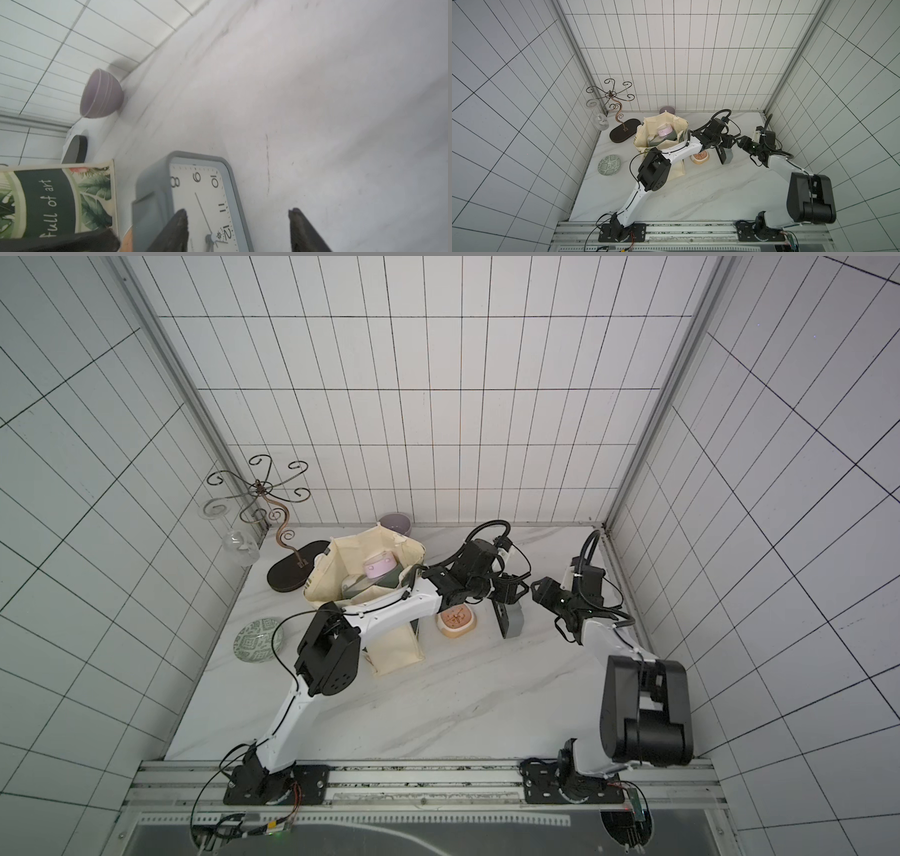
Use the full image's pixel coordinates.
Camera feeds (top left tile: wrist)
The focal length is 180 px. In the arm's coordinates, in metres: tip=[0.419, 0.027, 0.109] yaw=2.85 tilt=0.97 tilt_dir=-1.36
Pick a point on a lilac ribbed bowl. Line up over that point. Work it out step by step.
Lilac ribbed bowl: at (100, 94)
Going straight down, the gripper lands at: (302, 203)
Offset right in the picture ≈ -0.402 m
Offset up in the picture ≈ 0.186 m
Picture right, in the arm's axes = (cos(yaw), sin(yaw)) = (cos(2.85), sin(2.85)) = (-0.958, 0.287)
Picture up, in the arm's axes = (-sin(yaw), cos(yaw)) = (-0.287, -0.958)
Move = offset right × picture right + offset up × picture up = -0.402 × (-0.958, 0.287) + 0.186 × (-0.287, -0.958) = (0.332, -0.294) m
New position = tip + move = (0.419, 0.027) + (0.332, -0.294) = (0.751, -0.267) m
Distance to move = √(0.332² + (-0.294)²) = 0.443 m
Lined up already (within 0.02 m)? 0.443 ≥ 0.02, so no
